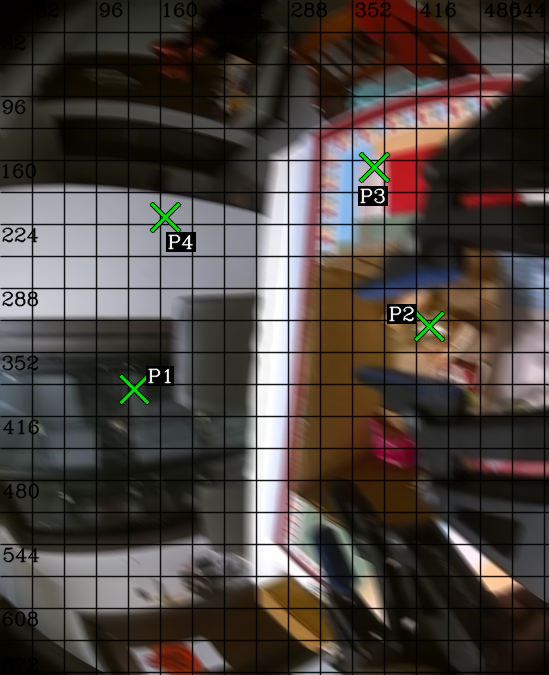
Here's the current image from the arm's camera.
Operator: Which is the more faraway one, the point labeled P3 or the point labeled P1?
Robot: the point labeled P1
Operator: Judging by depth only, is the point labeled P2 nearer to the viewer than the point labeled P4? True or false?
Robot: true
